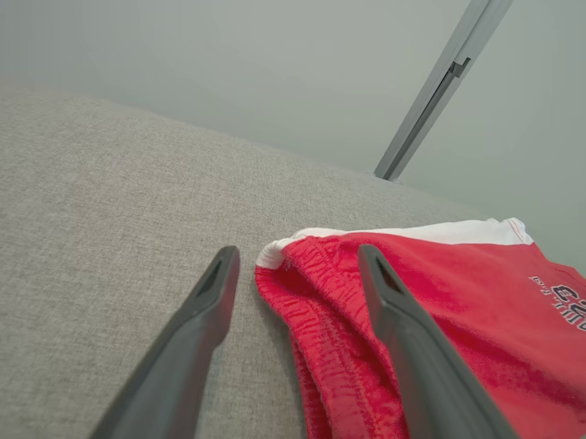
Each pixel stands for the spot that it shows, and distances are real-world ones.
The direct distance between pixel column 9, row 46 and pixel column 417, row 393 works out to 71.9cm.
The direct distance between pixel column 436, row 94 and pixel column 458, row 110 works out to 6.0cm.
The direct distance between pixel column 298, row 142 and pixel column 201, row 260 works out to 47.4cm.
The depth of pixel column 201, row 260 is 17.2cm.
Pixel column 60, row 250 and pixel column 298, row 142 differ in depth, and the closer of them is pixel column 60, row 250.
In this image, the depth of pixel column 436, row 94 is roughly 56.9cm.
The depth of pixel column 458, row 110 is 58.6cm.
The estimated depth of pixel column 417, row 393 from the camera is 6.0cm.
